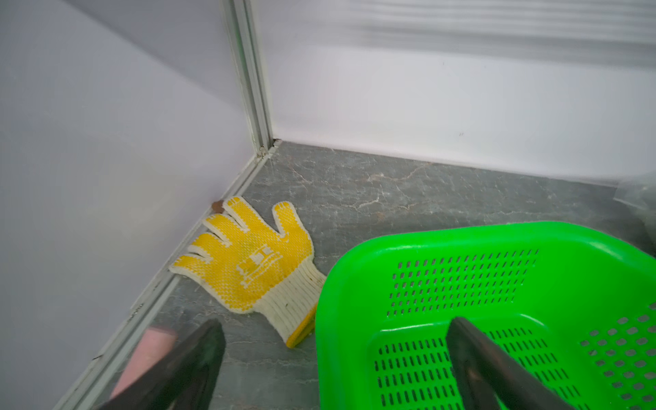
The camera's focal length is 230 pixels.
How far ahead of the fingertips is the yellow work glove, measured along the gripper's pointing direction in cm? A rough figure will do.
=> Roughly 16 centimetres.
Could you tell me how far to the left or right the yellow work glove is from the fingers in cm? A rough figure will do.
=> Left: 10 centimetres.
